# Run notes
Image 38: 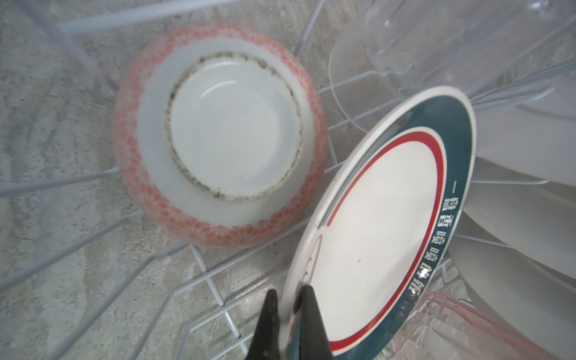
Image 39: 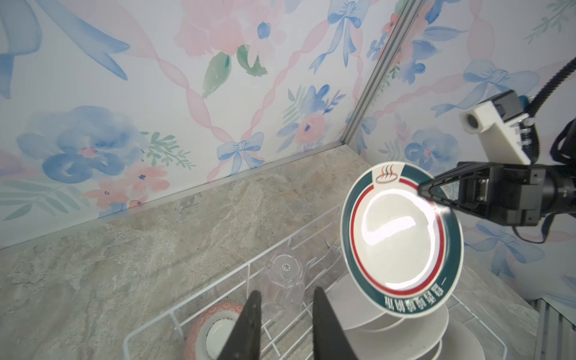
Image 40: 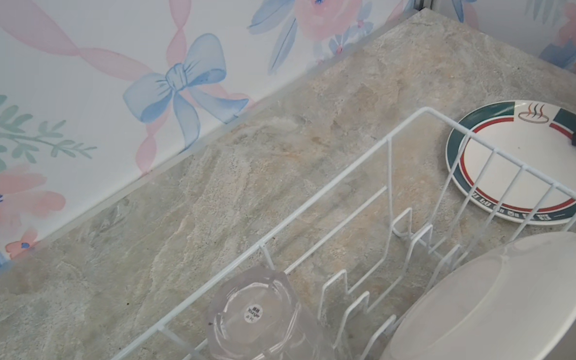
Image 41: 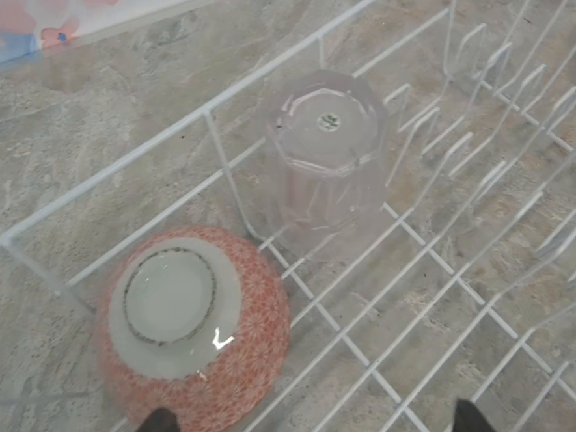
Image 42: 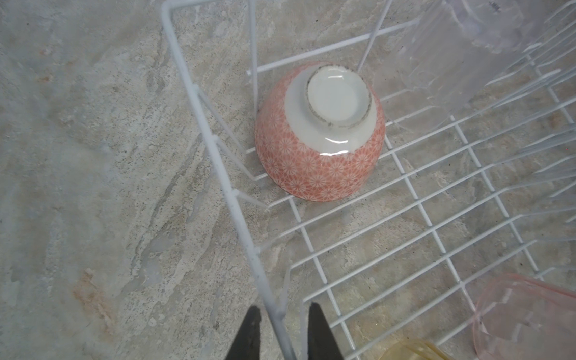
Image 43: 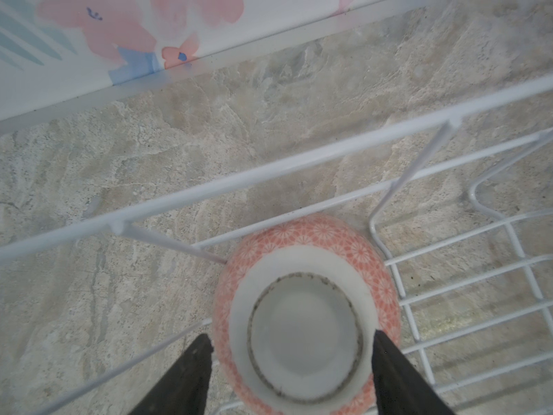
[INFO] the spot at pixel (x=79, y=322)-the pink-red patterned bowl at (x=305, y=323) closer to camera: the pink-red patterned bowl at (x=305, y=323)
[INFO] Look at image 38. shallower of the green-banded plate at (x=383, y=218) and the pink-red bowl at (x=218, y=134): the pink-red bowl
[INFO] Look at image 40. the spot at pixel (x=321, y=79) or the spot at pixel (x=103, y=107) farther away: the spot at pixel (x=321, y=79)
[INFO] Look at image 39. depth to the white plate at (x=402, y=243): 10.9 inches
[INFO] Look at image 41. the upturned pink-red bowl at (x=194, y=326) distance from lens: 8.8 inches
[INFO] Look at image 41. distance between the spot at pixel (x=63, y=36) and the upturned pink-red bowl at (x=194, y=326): 13.8 inches
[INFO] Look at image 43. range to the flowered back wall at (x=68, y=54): 8.2 inches
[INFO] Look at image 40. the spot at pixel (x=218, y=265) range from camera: 14.4 inches
